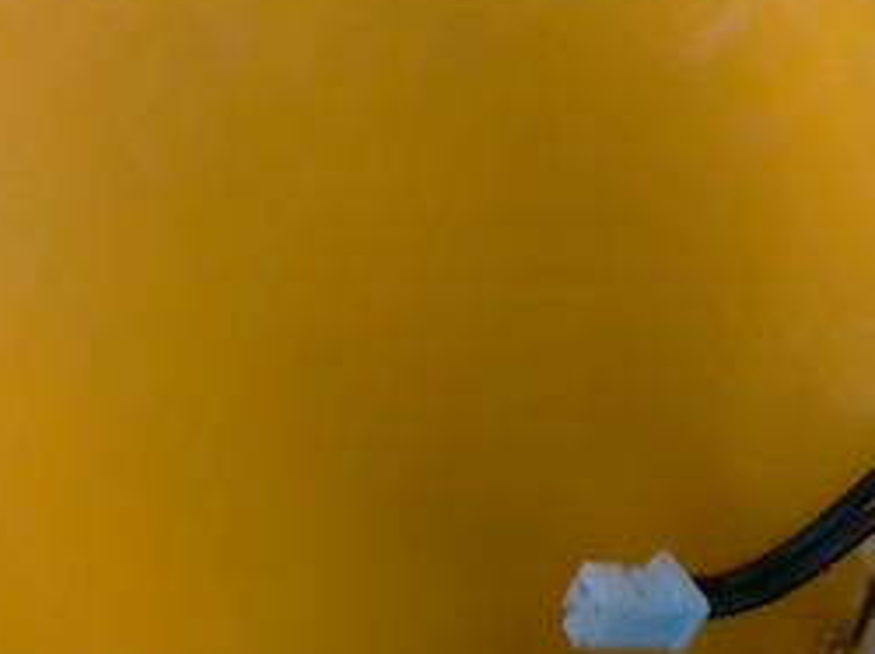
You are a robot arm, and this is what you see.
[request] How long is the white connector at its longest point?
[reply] About 11 millimeters, I think.
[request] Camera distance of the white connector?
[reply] Approximately 100 millimeters.
